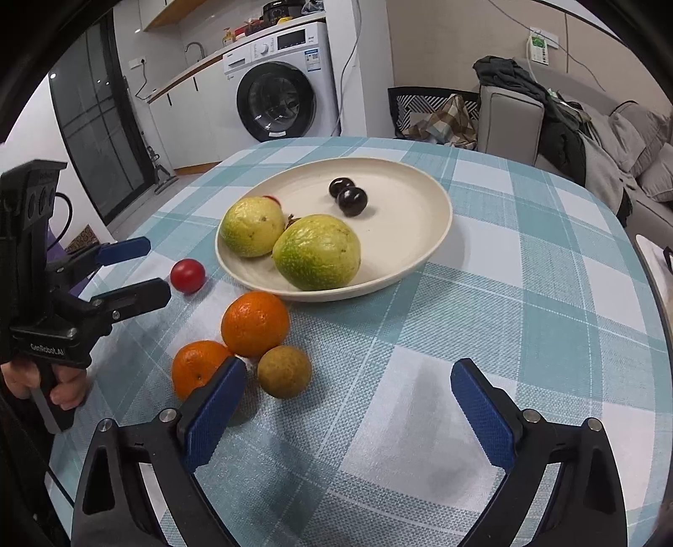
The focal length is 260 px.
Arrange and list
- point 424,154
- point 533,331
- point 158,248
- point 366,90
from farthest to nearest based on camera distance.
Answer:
point 366,90 > point 424,154 > point 158,248 > point 533,331

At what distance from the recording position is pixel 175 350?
0.512ft

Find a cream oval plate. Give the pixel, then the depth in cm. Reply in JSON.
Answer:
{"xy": [425, 197], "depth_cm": 21.3}

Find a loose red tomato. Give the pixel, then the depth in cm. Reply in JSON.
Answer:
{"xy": [187, 275], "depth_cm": 17.6}

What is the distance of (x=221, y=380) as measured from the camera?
0.089 m

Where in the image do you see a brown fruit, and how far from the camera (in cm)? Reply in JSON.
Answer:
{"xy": [284, 371], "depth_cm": 11.4}

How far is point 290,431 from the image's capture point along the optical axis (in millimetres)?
117

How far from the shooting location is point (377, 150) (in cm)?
33.8

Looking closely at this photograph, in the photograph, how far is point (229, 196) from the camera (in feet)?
0.988

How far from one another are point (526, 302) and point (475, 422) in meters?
0.108

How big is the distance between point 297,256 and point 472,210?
7.07 inches

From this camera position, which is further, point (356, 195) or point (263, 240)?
point (356, 195)

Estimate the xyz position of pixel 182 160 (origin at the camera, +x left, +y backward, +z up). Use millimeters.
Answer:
(1421, -1656, 1124)

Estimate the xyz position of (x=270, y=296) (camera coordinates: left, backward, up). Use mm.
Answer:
(41, -133, -3)

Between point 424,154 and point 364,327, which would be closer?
point 364,327

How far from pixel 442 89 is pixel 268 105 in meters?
0.973

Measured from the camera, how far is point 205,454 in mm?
63

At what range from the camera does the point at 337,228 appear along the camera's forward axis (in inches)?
5.60

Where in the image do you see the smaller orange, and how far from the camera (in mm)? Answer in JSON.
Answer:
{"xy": [196, 367], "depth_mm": 109}

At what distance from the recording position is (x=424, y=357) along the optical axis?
137 millimetres

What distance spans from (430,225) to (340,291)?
0.340 feet
